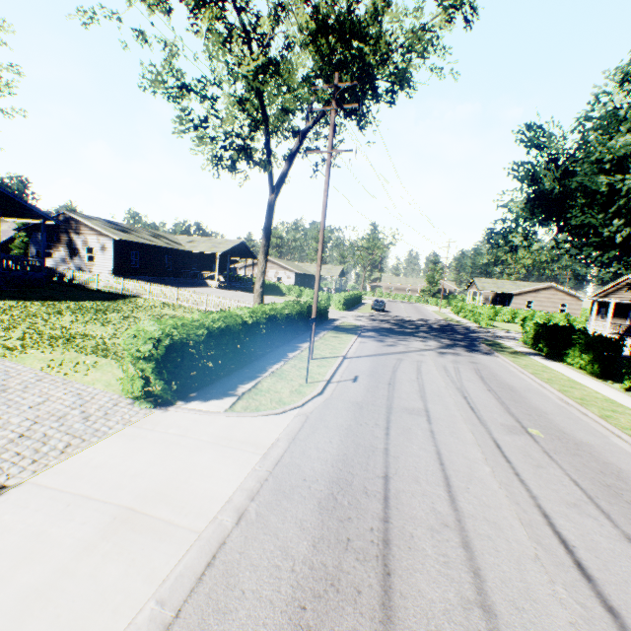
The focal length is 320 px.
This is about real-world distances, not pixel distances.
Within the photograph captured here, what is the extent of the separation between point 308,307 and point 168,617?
62.4 feet

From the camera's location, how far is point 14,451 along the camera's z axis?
18.9 feet

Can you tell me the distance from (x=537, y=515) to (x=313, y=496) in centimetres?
393

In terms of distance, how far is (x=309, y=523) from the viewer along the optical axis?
15.8ft

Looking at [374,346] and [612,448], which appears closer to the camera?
[612,448]

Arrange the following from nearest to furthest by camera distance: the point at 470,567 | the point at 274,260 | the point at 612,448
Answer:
1. the point at 470,567
2. the point at 612,448
3. the point at 274,260

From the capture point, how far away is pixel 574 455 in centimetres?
782

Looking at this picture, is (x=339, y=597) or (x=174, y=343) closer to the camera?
(x=339, y=597)

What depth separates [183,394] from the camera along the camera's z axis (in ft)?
29.5

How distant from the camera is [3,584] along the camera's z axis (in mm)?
3471

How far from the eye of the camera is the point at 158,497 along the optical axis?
4.99m

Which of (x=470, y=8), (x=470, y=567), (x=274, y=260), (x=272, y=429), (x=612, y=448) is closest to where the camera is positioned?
(x=470, y=567)

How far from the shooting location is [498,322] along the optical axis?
4450 centimetres

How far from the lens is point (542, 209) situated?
15055mm

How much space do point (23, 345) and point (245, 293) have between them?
96.2 feet

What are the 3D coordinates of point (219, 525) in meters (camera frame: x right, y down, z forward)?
(-1.40, 3.06, 4.60)

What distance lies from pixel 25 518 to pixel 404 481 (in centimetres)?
601

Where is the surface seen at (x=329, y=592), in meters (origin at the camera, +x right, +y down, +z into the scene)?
(0.17, 3.31, 3.78)

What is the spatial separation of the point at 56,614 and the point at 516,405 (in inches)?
488

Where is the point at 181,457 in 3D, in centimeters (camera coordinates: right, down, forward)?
(-257, 274, 607)

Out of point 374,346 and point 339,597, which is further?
point 374,346

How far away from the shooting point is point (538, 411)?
1065 cm

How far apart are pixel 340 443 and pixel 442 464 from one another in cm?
222
